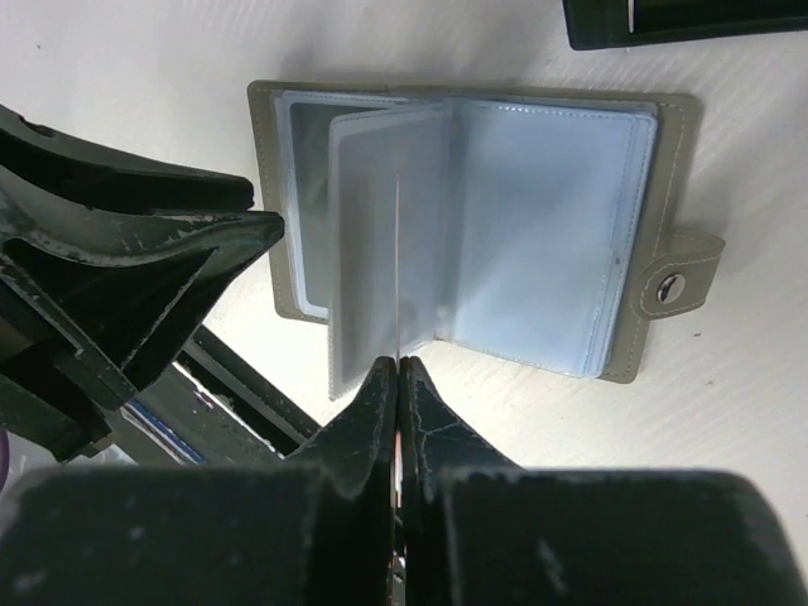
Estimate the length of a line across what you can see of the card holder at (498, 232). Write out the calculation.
Real size: about 10.0 cm
Edges: (483, 91), (493, 353)
Apparent size = sqrt((493 - 483)^2 + (353 - 91)^2) = 262 px
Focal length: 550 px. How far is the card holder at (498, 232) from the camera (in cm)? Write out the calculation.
Depth = focal length * real size / apparent size = 550 * 10.0 / 262 = 21.0 cm
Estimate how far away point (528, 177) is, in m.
0.19
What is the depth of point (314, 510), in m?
0.04
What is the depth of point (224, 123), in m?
0.23
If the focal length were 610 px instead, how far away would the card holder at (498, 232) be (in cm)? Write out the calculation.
Depth = focal length * real size / apparent size = 610 * 10.0 / 262 = 23.3 cm
